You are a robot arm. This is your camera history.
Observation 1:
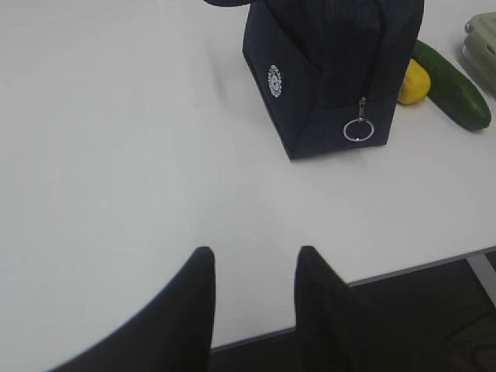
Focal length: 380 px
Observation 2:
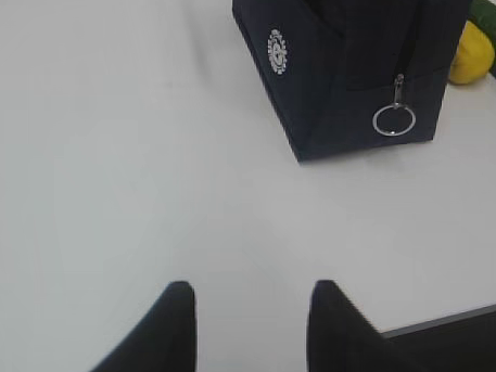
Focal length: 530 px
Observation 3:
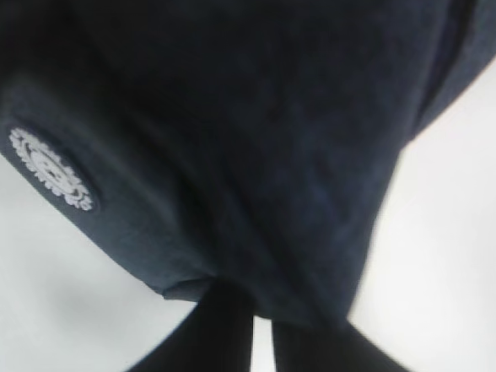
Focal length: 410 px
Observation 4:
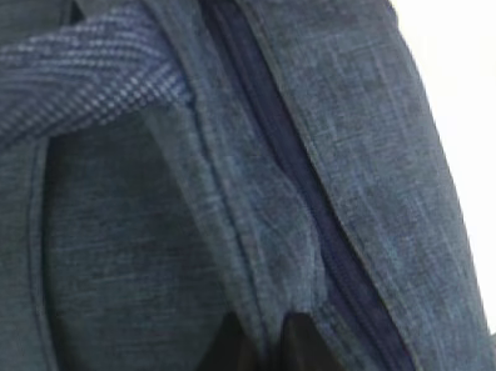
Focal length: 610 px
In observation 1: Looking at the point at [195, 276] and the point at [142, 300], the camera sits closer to the point at [195, 276].
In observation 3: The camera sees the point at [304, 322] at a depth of eight centimetres.
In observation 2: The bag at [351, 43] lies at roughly twenty-seven centimetres from the camera.
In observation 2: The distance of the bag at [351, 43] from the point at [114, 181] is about sixteen centimetres.
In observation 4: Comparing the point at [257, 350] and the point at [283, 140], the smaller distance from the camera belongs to the point at [257, 350].
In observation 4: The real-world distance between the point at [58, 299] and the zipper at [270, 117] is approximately six centimetres.
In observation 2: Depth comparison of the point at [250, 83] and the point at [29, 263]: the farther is the point at [250, 83].
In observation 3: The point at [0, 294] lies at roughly eighteen centimetres from the camera.
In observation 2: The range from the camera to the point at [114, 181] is thirty-three centimetres.
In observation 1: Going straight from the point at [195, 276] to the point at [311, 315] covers three centimetres.
